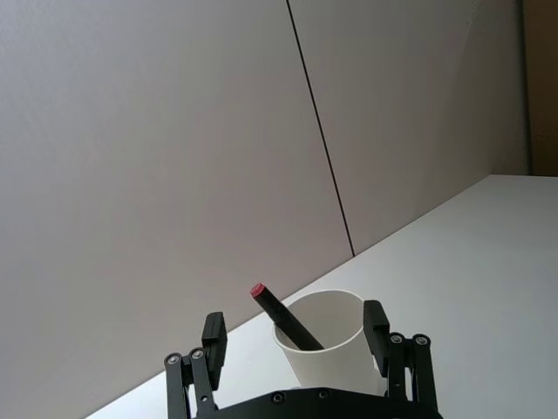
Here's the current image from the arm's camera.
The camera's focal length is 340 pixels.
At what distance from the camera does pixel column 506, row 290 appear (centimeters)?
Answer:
Around 42.9 cm
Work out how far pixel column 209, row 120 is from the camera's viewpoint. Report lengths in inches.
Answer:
Around 18.1 in
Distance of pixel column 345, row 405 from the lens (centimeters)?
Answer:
Around 11.7 cm
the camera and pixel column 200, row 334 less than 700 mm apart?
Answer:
Yep
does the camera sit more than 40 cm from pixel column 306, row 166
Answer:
Yep
